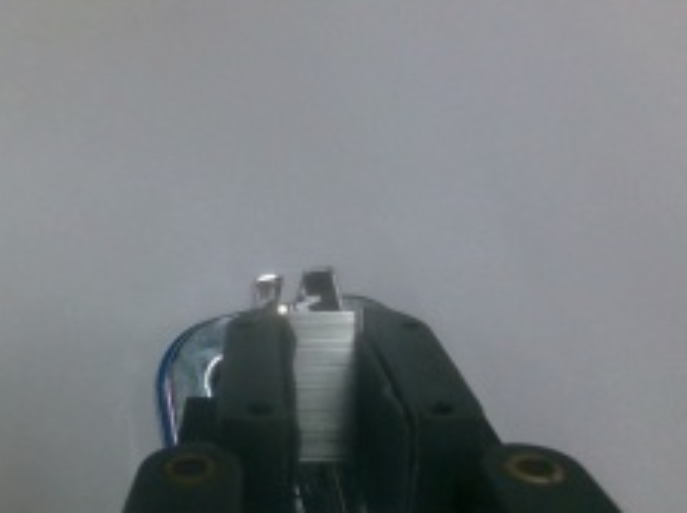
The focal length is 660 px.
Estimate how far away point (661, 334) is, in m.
0.157
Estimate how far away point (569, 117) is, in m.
0.180
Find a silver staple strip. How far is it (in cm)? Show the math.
Pixel: (322, 383)
Edge pixels: (322, 312), (322, 462)
Apparent size = 462 - 312 = 150 px
Real size ≈ 2.2 cm
Distance = focal length * real size / apparent size = 660 * 2.2 / 150 = 9.7 cm
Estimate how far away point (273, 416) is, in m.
0.077
